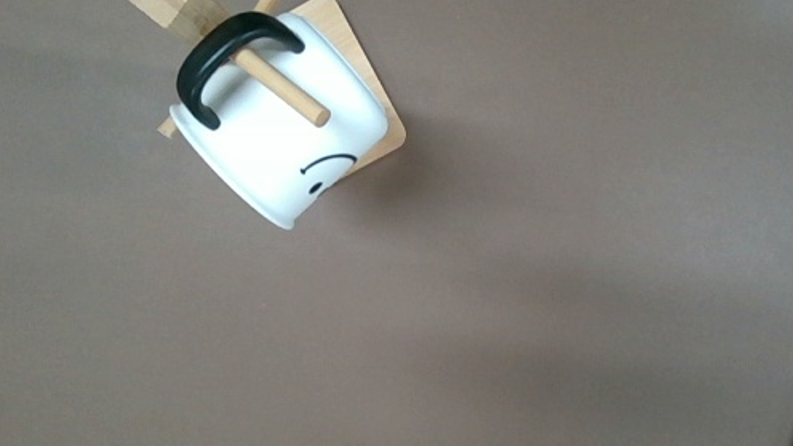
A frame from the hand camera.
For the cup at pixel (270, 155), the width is 96 millimeters.
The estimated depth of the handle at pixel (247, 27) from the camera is 285 millimeters.
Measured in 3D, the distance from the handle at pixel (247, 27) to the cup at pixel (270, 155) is 63 millimeters.
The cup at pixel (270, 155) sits 316 millimeters from the camera.
